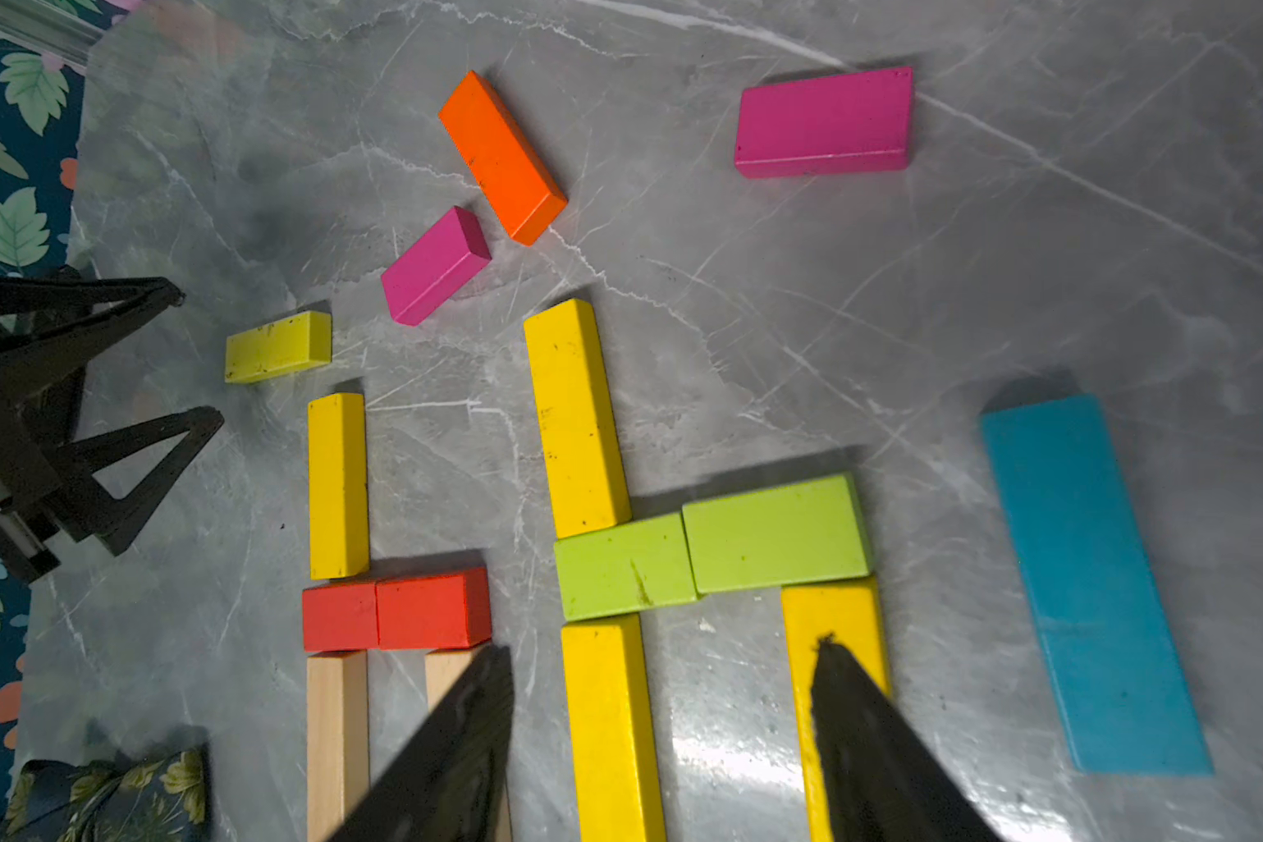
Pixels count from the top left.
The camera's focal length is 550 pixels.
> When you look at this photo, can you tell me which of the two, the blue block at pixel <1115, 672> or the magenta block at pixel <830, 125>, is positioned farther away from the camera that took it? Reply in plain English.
Comparing how far the blue block at pixel <1115, 672> and the magenta block at pixel <830, 125> are from the camera, the farther is the magenta block.
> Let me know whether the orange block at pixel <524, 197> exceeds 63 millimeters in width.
no
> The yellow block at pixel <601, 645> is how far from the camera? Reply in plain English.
The z-distance from the camera to the yellow block at pixel <601, 645> is 214 millimeters.
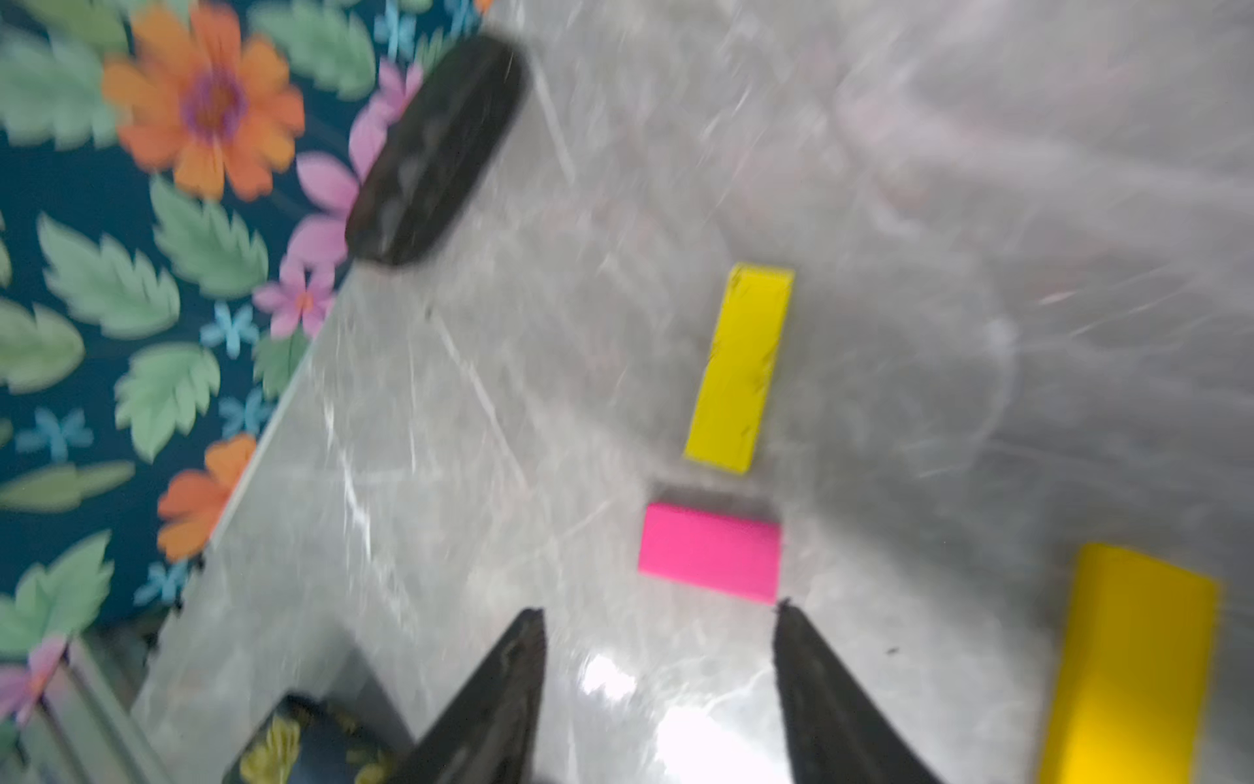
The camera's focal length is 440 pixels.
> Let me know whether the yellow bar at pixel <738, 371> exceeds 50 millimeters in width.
no
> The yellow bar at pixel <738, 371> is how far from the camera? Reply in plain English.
The z-distance from the camera to the yellow bar at pixel <738, 371> is 197 millimeters.
